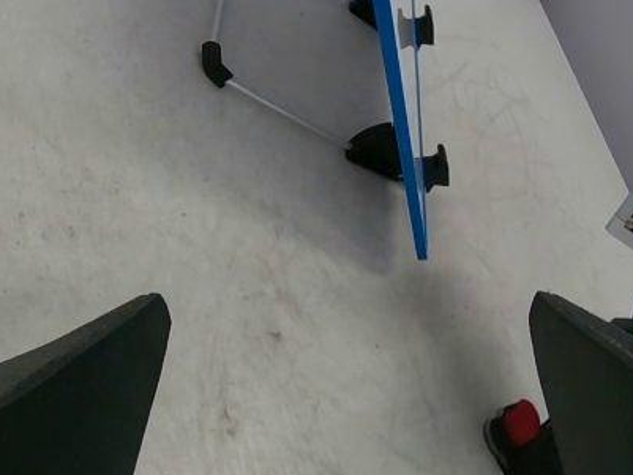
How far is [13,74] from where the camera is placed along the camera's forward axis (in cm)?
26.5

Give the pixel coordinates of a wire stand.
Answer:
[217, 63]

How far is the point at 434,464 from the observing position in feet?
1.05

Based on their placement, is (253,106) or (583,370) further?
(253,106)

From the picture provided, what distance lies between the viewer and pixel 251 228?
0.31 meters

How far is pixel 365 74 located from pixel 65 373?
384 mm

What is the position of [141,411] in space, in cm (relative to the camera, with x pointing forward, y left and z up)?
(13.4, 3.8, -3.7)

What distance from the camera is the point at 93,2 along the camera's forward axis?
0.31 m

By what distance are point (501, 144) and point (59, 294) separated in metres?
0.42

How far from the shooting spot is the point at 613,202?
682 millimetres

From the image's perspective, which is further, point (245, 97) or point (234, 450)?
point (245, 97)

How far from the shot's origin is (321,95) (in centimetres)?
40.4

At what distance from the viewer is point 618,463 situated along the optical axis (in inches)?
3.87

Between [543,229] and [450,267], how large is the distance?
164 millimetres

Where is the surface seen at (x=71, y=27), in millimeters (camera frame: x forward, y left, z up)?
(296, 117, 99)

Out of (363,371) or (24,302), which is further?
(363,371)

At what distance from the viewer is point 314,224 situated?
34.6 cm

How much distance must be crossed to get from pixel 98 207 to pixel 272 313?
0.304ft
